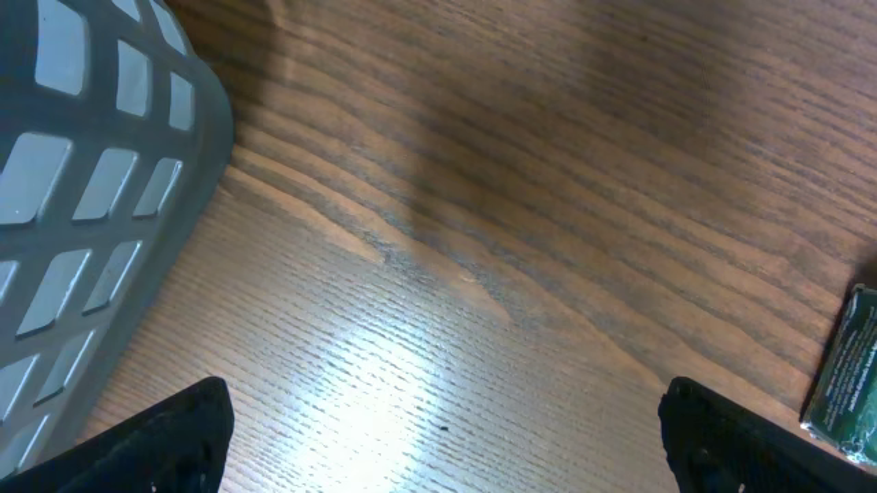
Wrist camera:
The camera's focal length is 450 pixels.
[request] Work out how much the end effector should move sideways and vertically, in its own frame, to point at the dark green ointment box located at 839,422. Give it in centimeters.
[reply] 15.4 centimetres to the right / 6.4 centimetres down
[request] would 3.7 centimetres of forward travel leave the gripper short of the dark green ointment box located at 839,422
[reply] Yes
